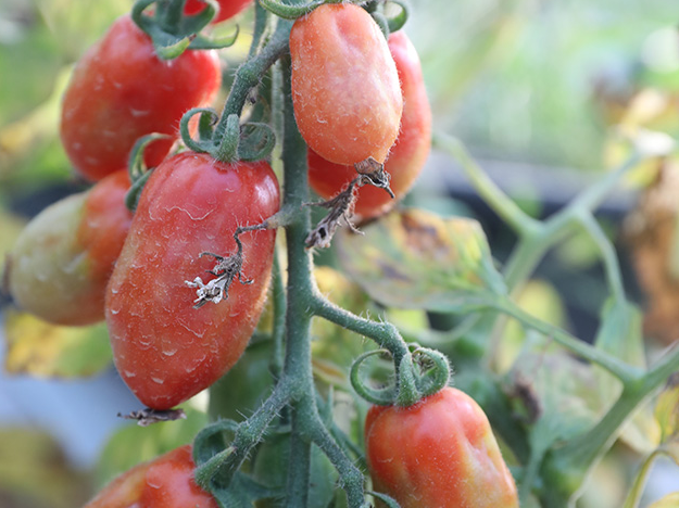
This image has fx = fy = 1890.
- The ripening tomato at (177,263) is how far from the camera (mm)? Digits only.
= 339
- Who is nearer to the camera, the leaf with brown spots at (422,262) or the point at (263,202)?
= point at (263,202)
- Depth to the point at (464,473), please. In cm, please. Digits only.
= 34.7
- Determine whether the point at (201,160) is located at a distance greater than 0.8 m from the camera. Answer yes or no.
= no
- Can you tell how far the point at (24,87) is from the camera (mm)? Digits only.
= 575
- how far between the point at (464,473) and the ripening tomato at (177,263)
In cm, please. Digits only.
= 6.5
